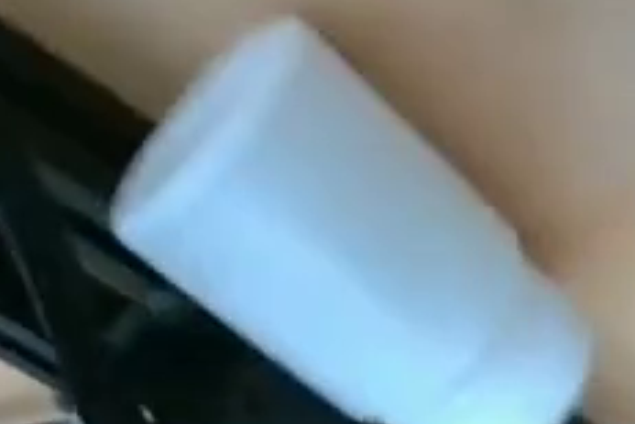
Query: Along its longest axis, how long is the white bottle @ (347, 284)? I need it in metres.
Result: about 0.077m
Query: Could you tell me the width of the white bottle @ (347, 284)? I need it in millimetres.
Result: about 40mm
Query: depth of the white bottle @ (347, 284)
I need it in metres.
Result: about 0.125m
